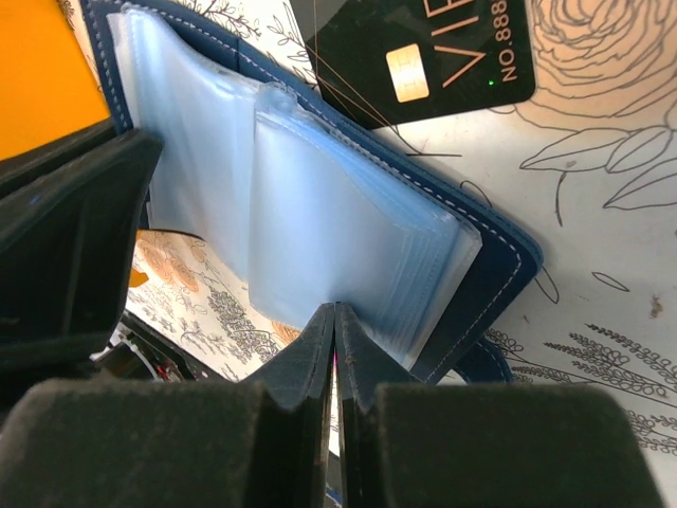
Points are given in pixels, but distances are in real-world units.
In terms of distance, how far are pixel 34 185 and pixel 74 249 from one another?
0.080ft

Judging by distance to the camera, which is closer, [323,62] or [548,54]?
[548,54]

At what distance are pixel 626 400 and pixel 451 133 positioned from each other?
0.08 m

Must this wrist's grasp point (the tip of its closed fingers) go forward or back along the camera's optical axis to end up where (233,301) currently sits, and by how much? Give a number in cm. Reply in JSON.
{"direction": "forward", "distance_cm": 8.6}

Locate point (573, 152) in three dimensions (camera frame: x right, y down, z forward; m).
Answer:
(0.044, -0.020, 0.078)

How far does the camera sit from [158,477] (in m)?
0.03

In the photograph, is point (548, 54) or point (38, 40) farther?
point (38, 40)

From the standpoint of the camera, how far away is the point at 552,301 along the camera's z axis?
0.10 m

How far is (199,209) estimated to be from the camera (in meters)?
0.18

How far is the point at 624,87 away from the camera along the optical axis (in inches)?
2.64

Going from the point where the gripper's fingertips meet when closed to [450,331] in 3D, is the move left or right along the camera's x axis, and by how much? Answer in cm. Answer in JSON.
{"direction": "right", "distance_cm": 3.5}

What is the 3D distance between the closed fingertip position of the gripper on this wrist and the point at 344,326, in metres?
0.03

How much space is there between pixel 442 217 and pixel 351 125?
0.108ft

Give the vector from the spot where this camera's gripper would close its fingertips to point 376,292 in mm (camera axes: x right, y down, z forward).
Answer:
(13, -9, -18)

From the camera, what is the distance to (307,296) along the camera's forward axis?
158 millimetres

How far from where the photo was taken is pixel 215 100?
4.93 inches

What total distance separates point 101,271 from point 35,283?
0.081ft

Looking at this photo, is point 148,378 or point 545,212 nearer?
point 545,212

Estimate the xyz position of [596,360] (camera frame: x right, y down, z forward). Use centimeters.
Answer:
(6.2, 2.5, 9.9)

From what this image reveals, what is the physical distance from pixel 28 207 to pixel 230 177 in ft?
0.20

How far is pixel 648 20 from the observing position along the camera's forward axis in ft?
0.20

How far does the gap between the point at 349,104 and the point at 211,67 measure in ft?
0.15

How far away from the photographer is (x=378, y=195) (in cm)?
10.9

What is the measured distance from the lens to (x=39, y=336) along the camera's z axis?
5.46 inches

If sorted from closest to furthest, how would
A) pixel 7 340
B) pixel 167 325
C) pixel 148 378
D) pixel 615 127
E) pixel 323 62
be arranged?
pixel 615 127, pixel 323 62, pixel 7 340, pixel 167 325, pixel 148 378

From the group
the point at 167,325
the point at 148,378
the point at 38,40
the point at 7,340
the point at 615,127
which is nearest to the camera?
the point at 615,127

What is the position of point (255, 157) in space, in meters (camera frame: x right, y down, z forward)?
(-0.026, -0.031, 0.128)
